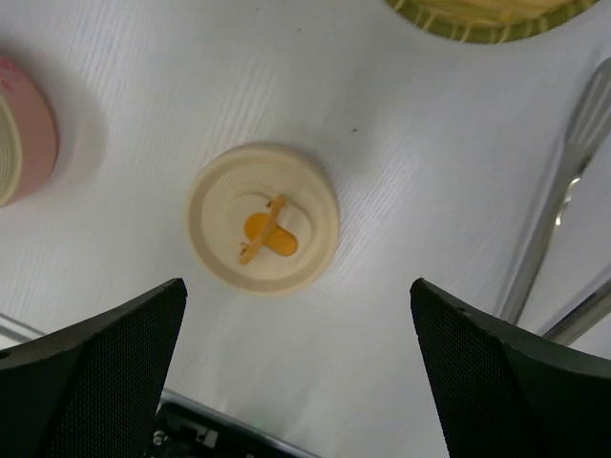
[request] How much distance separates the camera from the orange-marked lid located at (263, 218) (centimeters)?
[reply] The z-distance from the camera to the orange-marked lid located at (263, 218) is 26.7 cm.
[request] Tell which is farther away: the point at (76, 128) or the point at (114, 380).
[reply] Between the point at (76, 128) and the point at (114, 380), the more distant from the lens is the point at (76, 128).
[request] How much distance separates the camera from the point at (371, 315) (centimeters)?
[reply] The z-distance from the camera to the point at (371, 315) is 31.2 cm.
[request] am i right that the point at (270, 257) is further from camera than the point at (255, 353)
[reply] no
